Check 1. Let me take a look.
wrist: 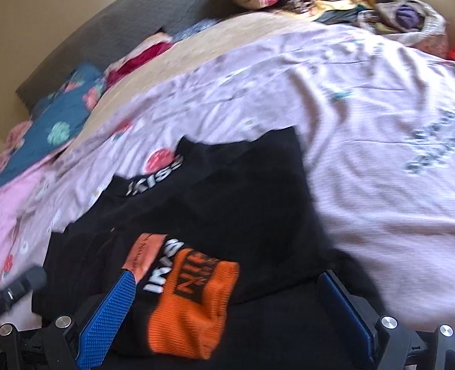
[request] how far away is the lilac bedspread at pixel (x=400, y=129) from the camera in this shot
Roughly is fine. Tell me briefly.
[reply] The lilac bedspread at pixel (x=400, y=129) sits about 8 inches away.
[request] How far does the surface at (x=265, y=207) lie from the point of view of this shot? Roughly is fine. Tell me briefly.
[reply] Depth: 8 inches.
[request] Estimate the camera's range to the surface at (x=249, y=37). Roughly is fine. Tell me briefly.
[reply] 29 inches from the camera.
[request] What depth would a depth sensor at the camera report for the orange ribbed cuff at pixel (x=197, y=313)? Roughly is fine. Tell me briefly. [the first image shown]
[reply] It's 6 inches away.
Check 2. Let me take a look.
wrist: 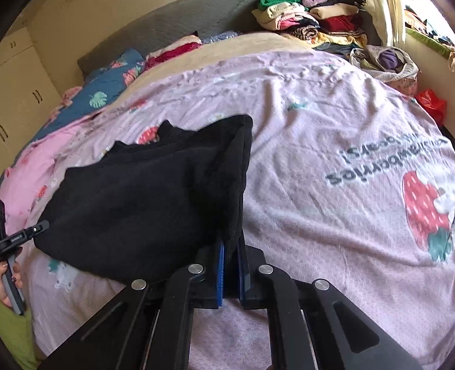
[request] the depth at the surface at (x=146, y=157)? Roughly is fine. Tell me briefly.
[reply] Somewhere near 10 inches.
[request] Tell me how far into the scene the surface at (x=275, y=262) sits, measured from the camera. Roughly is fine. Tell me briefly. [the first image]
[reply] It's roughly 7 inches from the lens.
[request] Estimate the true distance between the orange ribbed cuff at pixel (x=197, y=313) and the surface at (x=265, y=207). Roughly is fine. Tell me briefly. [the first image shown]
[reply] 4 inches
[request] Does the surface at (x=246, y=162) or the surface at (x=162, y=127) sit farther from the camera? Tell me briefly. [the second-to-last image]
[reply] Looks like the surface at (x=162, y=127).
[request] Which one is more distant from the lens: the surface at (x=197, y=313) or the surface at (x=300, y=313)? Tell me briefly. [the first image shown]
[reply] The surface at (x=197, y=313).
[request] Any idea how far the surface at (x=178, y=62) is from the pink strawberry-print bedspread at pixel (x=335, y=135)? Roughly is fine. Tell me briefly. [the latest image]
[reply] It comes to 44 inches.
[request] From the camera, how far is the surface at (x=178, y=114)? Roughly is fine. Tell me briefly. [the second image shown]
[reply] 14 inches.
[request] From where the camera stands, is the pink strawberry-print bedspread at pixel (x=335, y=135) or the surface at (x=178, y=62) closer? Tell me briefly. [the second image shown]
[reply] That's the pink strawberry-print bedspread at pixel (x=335, y=135).
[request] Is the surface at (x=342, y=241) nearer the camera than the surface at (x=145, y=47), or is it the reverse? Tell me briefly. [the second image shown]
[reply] I'd say the surface at (x=342, y=241).
